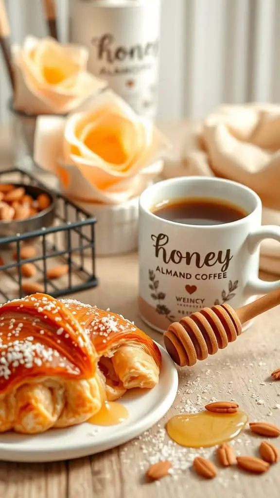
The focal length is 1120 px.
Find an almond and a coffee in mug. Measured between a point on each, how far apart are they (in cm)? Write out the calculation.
Almond: pixel (253, 464), depth ≈ 73.1 cm
Coffee in mug: pixel (199, 211), depth ≈ 89.9 cm
Offset in the image plane ≈ 17.3 cm
Depth offset = 89.9 − 73.1 = 16.8 cm
Distance = √(offset in the image plane² + depth offset²) = √(17.3² + 16.8²) = 24.1 cm
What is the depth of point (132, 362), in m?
0.766
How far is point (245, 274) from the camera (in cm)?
86.2
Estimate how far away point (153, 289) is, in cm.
86.8
